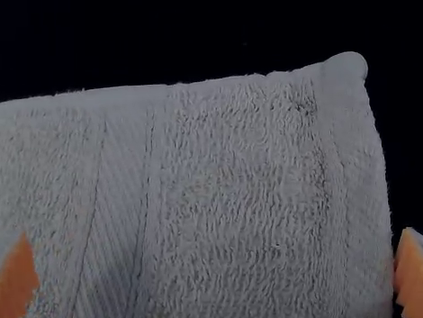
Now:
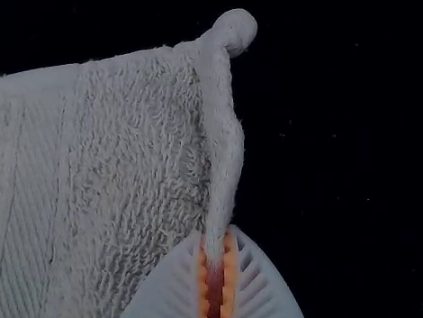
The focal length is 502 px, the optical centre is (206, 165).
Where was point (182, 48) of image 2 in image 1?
[276, 77]
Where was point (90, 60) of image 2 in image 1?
[178, 83]
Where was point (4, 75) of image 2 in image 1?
[82, 89]
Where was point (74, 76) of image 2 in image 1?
[162, 96]
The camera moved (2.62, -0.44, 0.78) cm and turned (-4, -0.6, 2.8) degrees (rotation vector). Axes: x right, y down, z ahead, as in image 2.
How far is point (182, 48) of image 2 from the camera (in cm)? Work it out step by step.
Match in image 1: (276, 77)
Lens distortion: small
Without the rotation = (276, 77) rotated by (4, 0.6, -2.8) degrees = (277, 37)
Disparity in x = 277 - 182 = 95 px
Pixels from centre = 277 - 206 = 71 px
Depth = (focal length * move right - pixels from centre * move ahead) / disparity = (502 * 2.62 - 71 * 0.78) / 95 = (1315.24 - 55.38) / 95 = 1259.86 / 95 = 13.3 cm
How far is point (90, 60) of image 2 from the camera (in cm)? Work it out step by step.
Match in image 1: (178, 83)
Lens distortion: too large to triangulate
Depth: about 14.3 cm
